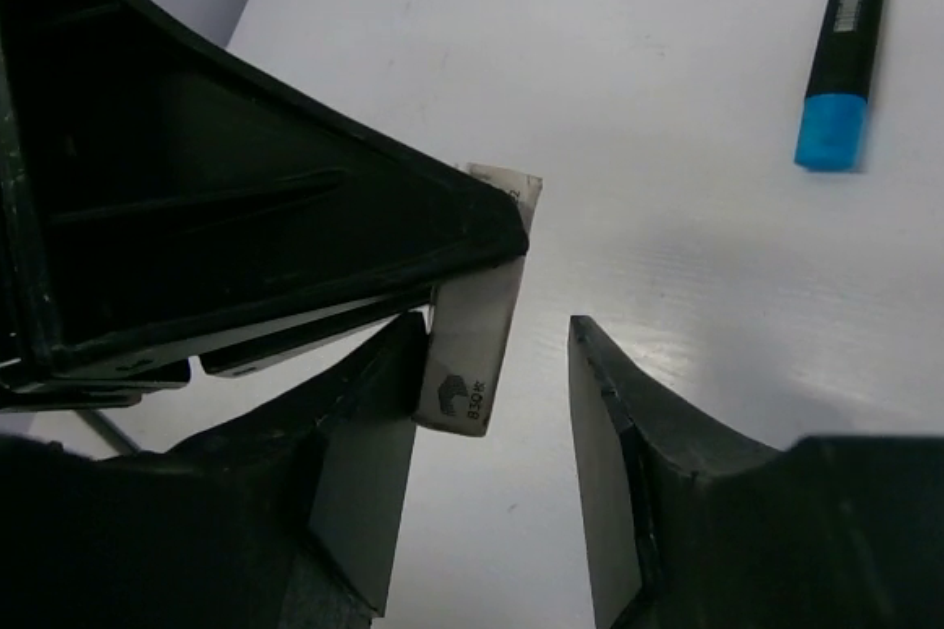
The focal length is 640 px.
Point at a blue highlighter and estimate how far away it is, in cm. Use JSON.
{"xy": [847, 49], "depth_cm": 29.8}
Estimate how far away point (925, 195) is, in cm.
27.1
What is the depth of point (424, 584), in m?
0.34
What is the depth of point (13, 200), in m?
0.10
